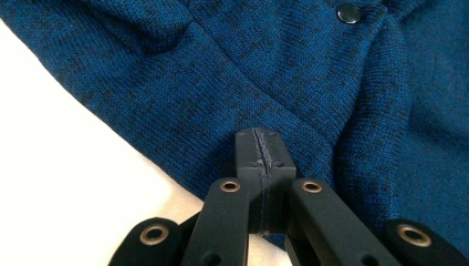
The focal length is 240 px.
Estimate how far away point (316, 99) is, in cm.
12.3
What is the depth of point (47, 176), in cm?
10.5
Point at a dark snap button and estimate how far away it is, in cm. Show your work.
Pixel: (348, 12)
Edges: (337, 13), (361, 13)
Apparent size = 361 - 337 = 24 px
True size: about 1.4 cm
Distance from the camera = focal length * true size / apparent size = 240 * 1.4 / 24 = 14.0 cm
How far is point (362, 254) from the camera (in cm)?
4.8
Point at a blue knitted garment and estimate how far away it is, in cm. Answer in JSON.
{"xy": [193, 70], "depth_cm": 12.1}
